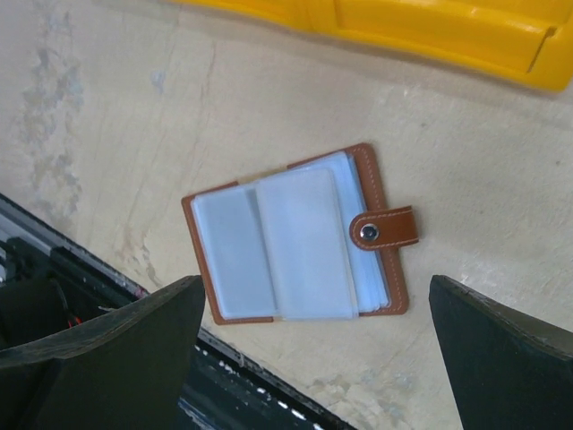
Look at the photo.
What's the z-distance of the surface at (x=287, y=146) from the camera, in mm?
approximately 256 mm

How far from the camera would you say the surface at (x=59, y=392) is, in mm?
approximately 70 mm

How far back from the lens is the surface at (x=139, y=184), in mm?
approximately 341 mm

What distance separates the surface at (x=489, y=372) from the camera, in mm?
approximately 92 mm

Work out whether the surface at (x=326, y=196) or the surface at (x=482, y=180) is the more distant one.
the surface at (x=326, y=196)

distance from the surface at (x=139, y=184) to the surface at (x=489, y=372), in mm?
approximately 311 mm

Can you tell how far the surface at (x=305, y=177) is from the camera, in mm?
approximately 239 mm

